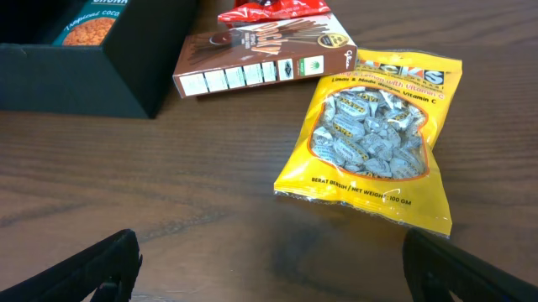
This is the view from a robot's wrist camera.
If something struck the yellow bag near (361,164) on its right as seen in the photo, would the yellow bag near (361,164) move toward the middle or the edge of the frame?

the middle

Does the yellow bag near (361,164) lie within pixel columns width / 2 to width?

yes

